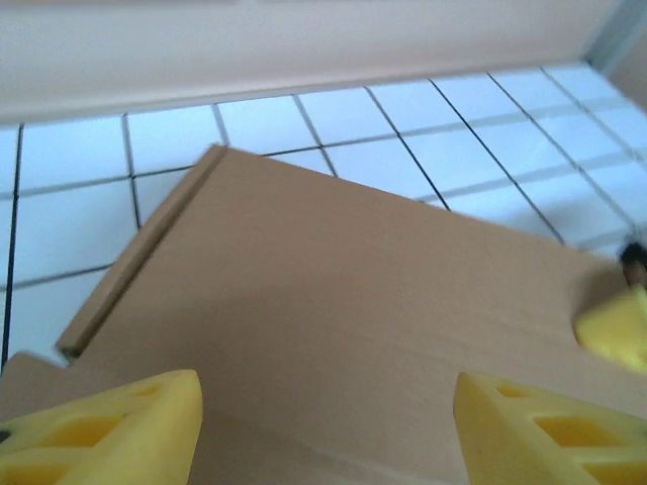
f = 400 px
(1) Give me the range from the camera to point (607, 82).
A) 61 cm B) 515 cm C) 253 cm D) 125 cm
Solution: A
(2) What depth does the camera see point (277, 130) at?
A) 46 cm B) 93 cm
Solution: A
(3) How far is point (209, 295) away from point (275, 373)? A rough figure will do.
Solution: 5 cm
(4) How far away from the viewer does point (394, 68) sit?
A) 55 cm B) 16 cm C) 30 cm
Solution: A
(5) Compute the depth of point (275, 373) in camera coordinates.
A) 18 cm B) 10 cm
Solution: A
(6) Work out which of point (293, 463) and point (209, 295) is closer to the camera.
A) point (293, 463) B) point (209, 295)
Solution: A
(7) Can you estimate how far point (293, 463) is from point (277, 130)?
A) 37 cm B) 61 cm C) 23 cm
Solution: A
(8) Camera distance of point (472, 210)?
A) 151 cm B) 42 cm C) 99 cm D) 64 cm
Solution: B
